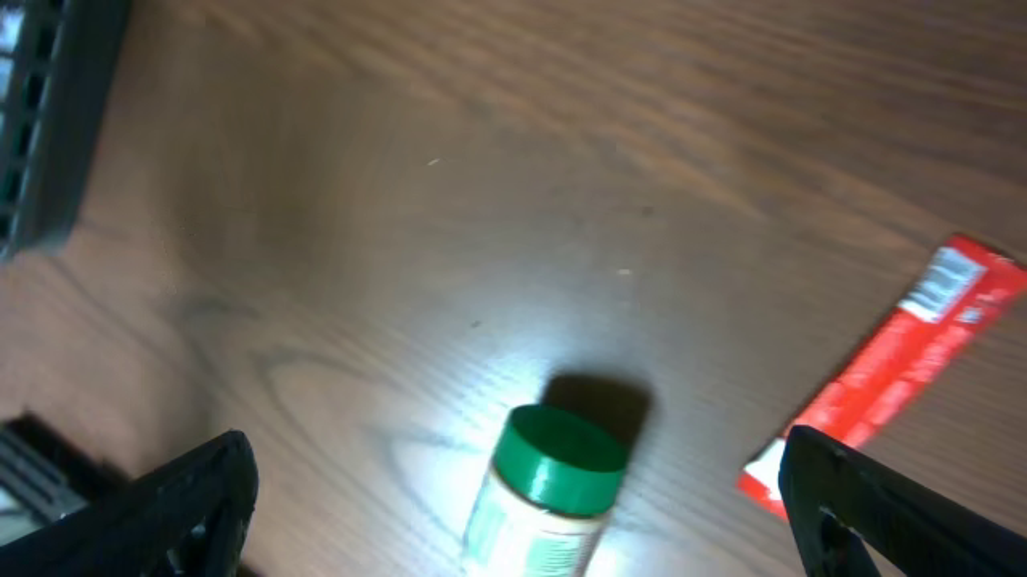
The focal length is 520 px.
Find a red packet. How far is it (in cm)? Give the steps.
Position in the image: (971, 282)
Edges: (752, 498), (998, 253)
Apparent span = √((998 - 752)² + (498 - 253)²) = 347 px
Actual span ≈ 15.9 cm
Distance = focal length × actual span / apparent span = 520 × 15.9 / 347 = 23.8 cm
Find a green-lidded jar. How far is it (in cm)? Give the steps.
Position in the image: (554, 475)
Edges: (483, 480), (604, 525)
Apparent span = √((604 - 483)² + (525 - 480)²) = 129 px
Actual span ≈ 6.3 cm
Distance = focal length × actual span / apparent span = 520 × 6.3 / 129 = 25.4 cm
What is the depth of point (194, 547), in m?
0.08
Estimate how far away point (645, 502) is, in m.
0.29
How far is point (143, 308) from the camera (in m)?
0.42
